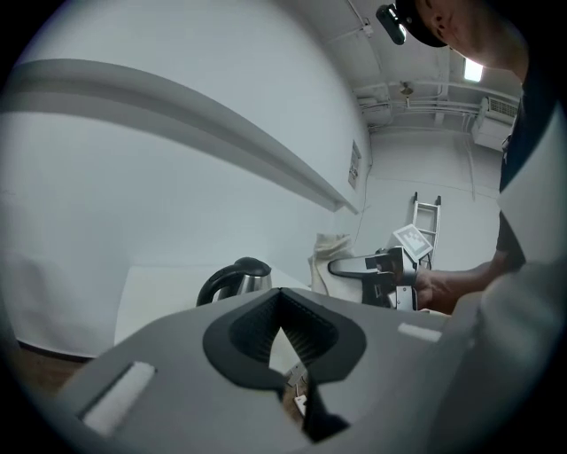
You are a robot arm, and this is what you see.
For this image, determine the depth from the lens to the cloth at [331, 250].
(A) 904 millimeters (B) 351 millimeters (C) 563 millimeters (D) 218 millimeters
D
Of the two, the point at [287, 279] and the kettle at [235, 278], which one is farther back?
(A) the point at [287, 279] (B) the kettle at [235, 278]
A
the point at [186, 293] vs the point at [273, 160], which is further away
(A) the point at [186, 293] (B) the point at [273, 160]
B
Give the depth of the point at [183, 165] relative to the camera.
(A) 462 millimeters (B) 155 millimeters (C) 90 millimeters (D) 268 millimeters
A
